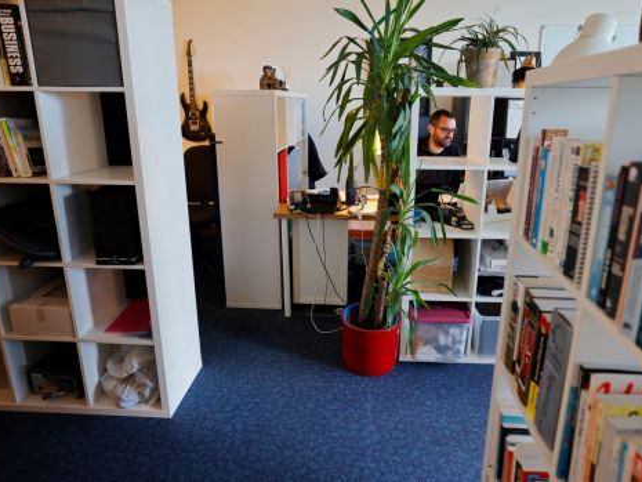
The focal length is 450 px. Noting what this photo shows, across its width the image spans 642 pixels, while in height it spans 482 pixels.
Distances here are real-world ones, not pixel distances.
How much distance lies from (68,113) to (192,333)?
1196mm

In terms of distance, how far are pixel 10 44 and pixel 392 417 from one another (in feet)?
7.30

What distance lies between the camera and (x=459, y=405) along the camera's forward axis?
2.23 meters

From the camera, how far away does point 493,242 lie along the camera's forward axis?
8.48 ft

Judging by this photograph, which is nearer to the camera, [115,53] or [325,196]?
[115,53]

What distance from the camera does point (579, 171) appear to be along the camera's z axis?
0.84 meters

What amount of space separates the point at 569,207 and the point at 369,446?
58.8 inches

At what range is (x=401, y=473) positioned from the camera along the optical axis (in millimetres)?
1835

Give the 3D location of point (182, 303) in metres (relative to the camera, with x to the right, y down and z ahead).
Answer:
(-0.69, 0.31, 2.31)

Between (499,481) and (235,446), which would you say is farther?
(235,446)

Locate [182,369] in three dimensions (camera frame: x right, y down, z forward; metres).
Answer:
(-0.69, 0.65, 2.33)

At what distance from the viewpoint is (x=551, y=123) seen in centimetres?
114

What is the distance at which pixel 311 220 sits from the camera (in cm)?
300

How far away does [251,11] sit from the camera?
14.0 ft

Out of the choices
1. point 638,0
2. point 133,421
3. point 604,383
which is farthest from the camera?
point 638,0

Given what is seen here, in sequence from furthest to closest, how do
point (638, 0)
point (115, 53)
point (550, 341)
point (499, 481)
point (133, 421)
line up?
point (638, 0) > point (133, 421) > point (115, 53) > point (499, 481) > point (550, 341)

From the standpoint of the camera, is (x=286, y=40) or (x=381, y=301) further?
(x=286, y=40)

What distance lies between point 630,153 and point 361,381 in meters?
1.96

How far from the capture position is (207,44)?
173 inches

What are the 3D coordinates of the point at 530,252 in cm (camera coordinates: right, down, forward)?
(51, 3, 106)

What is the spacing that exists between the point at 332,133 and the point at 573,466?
13.0 ft

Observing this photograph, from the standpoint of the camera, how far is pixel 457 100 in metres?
3.97

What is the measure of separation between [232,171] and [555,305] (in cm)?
233
